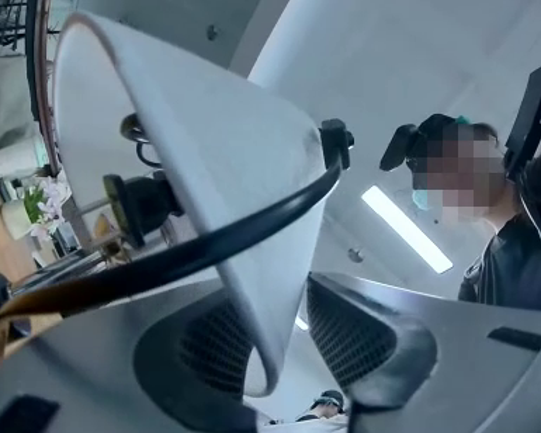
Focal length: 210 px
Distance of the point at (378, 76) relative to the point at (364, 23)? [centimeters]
It's about 58cm.
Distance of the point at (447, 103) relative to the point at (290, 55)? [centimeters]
It's about 166cm.
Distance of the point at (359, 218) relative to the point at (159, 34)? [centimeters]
It's about 382cm.
